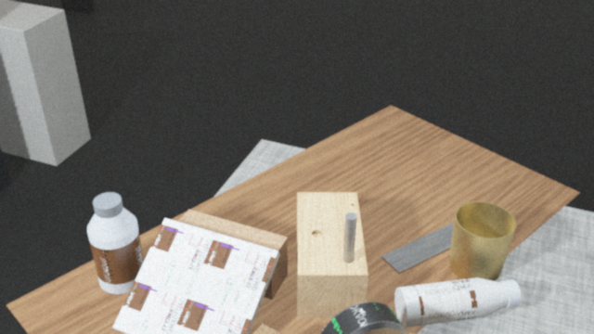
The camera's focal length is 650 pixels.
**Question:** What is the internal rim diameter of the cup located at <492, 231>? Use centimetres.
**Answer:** 6.5

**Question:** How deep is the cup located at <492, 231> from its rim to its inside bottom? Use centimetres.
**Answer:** 7.0

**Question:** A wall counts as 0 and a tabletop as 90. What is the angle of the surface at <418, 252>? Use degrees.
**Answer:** 90

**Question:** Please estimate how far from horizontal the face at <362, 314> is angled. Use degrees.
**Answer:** 4

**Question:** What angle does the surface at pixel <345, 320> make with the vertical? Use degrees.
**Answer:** 63

